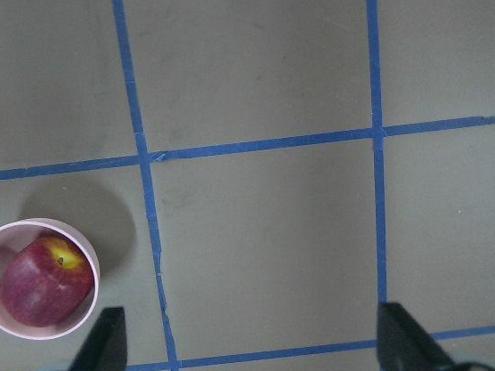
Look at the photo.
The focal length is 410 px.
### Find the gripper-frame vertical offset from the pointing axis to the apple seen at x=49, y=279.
6.6 centimeters down

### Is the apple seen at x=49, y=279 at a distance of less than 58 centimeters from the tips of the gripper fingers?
yep

